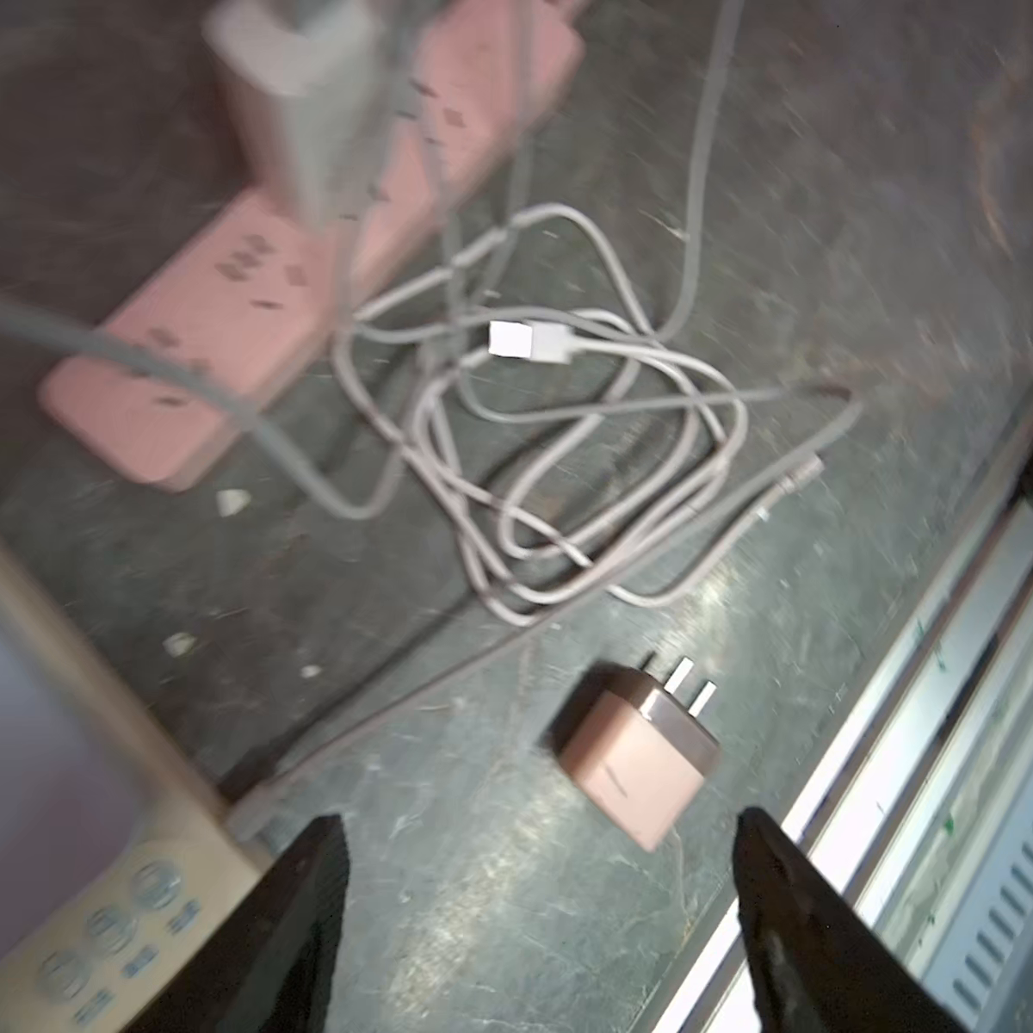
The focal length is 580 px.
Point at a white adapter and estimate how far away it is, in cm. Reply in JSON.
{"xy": [300, 52], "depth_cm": 14.4}
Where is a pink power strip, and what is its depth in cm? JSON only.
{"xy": [231, 310], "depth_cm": 18.9}
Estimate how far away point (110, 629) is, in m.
0.194
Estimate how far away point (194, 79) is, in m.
0.223
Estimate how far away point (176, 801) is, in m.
0.175
